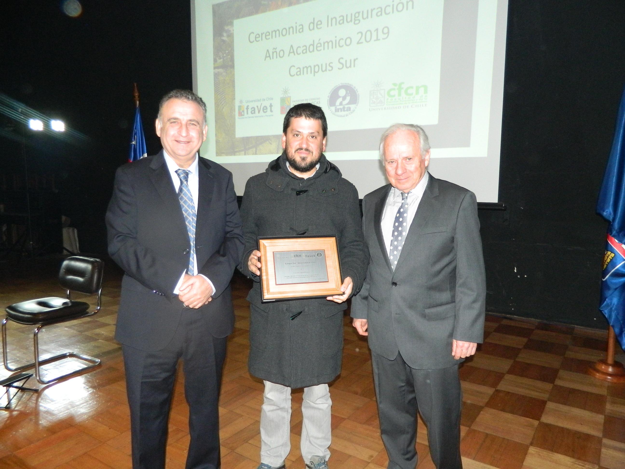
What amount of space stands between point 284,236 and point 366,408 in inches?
64.6

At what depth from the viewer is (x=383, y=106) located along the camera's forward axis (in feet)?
14.3

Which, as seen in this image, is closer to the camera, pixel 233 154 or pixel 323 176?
pixel 323 176

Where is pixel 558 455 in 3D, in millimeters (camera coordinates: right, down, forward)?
(1365, 1227, 2299)

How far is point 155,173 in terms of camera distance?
173 cm

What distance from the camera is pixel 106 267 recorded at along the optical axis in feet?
25.5

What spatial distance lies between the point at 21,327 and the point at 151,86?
457cm

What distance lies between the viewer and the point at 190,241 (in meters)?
1.75

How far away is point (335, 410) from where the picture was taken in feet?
9.29

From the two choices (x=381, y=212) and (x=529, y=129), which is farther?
(x=529, y=129)

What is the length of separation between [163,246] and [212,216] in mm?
244

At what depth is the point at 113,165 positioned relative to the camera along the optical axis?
328 inches

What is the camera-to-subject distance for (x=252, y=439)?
246 cm

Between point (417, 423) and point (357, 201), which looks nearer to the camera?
point (357, 201)

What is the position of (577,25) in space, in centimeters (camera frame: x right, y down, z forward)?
(260, -204, 405)

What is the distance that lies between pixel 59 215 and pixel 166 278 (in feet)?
28.6

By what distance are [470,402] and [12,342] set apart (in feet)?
13.8

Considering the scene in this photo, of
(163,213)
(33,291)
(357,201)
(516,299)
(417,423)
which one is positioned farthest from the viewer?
(33,291)

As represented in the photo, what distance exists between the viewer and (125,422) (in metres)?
2.63

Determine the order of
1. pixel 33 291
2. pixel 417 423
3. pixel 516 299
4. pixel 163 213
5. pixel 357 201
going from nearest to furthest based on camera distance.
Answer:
pixel 163 213 < pixel 357 201 < pixel 417 423 < pixel 516 299 < pixel 33 291

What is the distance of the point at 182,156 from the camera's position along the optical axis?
1732 millimetres

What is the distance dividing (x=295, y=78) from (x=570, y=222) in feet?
11.1

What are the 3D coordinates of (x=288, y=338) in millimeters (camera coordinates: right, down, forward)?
(-112, 479, 1910)
